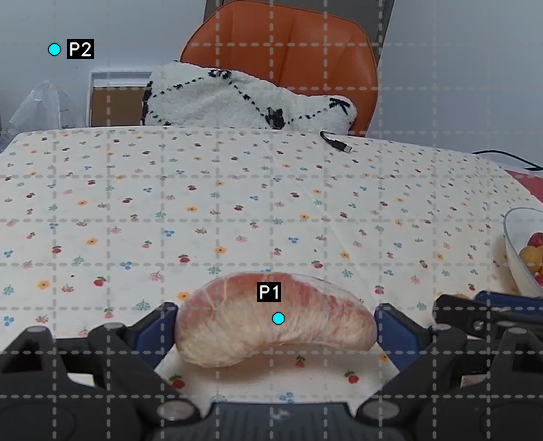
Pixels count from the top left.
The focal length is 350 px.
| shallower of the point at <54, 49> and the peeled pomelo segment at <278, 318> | The peeled pomelo segment at <278, 318>. |
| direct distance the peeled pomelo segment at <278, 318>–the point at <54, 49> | 167.0 centimeters. |
